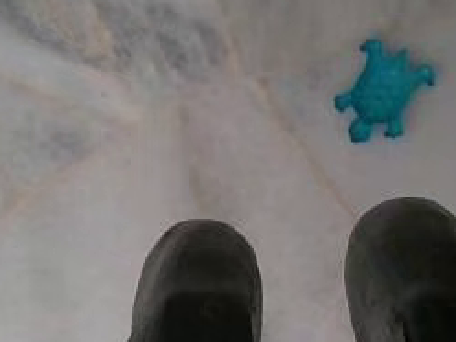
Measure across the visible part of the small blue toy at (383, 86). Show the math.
Physical span ≈ 9.4 cm
Edges: (351, 137), (408, 49)
Span in the image = sqrt((408 - 351)^2 + (137 - 49)^2) = 105 px
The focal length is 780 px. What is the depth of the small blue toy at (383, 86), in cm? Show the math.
Depth = focal length * physical span / span in the image = 780 * 9.4 / 105 = 69.8 cm
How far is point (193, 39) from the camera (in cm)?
73.5
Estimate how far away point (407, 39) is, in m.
0.699
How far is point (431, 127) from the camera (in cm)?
68.9
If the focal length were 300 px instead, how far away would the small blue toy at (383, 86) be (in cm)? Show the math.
Depth = focal length * physical span / span in the image = 300 * 9.4 / 105 = 26.9 cm
